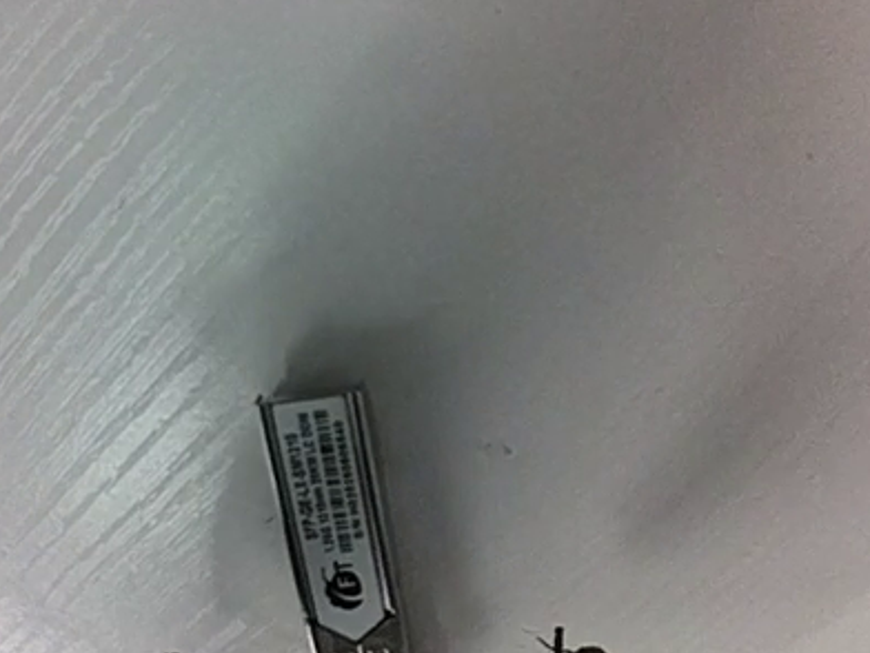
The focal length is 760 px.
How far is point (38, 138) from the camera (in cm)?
9.0
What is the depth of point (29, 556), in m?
0.107
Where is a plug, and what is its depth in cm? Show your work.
Location: (345, 563)
Opposite edges: (296, 581), (392, 564)
Span in pixels = sqrt((392 - 296)**2 + (581 - 564)**2) = 97 px
True span ~ 1.3 cm
Distance from the camera = focal length * true span / span in pixels = 760 * 1.3 / 97 = 10.2 cm
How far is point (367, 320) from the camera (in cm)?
9.5
